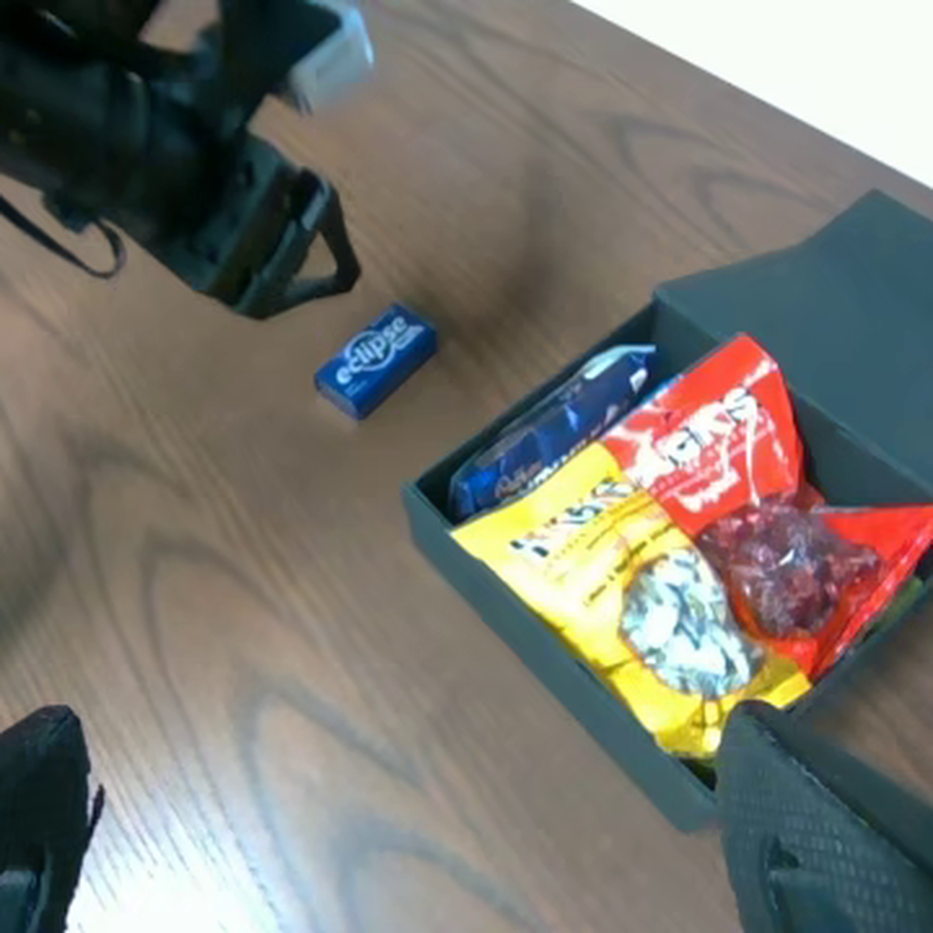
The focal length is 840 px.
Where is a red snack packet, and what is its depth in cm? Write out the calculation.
Position in the image: (817, 561)
Opposite edges: (650, 399), (885, 603)
Span in pixels = √((885 − 650)² + (603 − 399)²) = 311 px
Real span ≈ 14.7 cm
Depth = focal length × real span / span in pixels = 840 × 14.7 / 311 = 39.7 cm
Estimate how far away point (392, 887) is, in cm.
40.1
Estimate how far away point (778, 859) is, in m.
0.08
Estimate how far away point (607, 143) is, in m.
0.65
